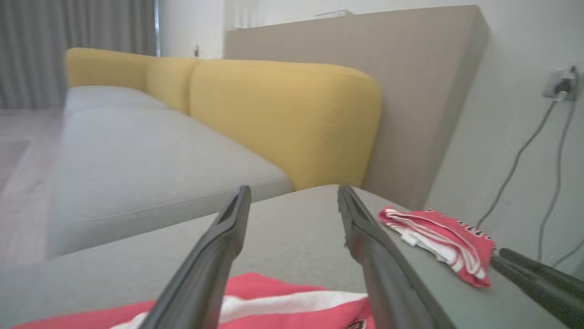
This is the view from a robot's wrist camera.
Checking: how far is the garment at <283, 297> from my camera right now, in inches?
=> 7.5 inches
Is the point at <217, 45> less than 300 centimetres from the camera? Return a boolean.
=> True
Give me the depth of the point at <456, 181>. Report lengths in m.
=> 0.913 metres
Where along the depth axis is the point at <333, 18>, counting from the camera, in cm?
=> 92.3 centimetres
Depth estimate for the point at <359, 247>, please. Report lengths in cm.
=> 8.3 centimetres
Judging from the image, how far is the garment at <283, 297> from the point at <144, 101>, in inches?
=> 66.4 inches
